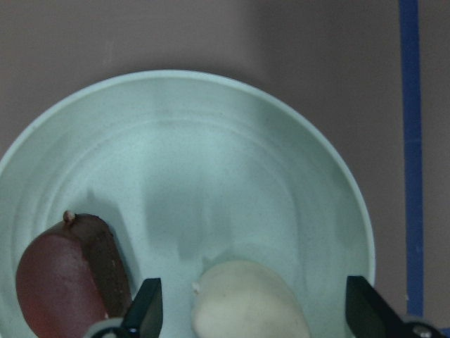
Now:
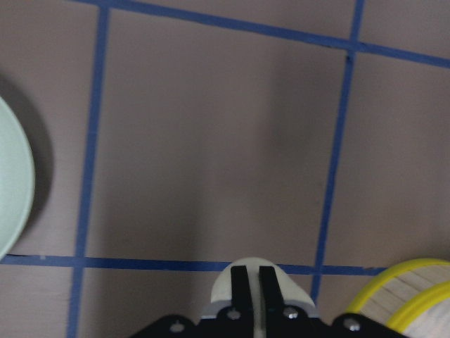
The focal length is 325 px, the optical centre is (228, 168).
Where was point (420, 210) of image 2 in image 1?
out of view
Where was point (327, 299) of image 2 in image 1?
out of view
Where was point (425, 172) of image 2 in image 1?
out of view
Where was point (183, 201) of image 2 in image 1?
out of view
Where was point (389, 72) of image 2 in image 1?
out of view
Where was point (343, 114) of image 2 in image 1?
out of view
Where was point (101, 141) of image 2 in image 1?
[432, 153]
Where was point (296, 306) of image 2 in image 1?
on the gripper
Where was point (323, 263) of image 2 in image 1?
out of view
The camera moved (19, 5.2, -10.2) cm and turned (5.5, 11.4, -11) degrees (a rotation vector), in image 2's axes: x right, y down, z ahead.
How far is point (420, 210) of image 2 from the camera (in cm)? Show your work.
Match in image 1: out of view, so can't triangulate
Depth ≈ 36.7 cm
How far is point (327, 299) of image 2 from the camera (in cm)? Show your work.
Match in image 1: out of view, so can't triangulate
Depth ≈ 35.5 cm
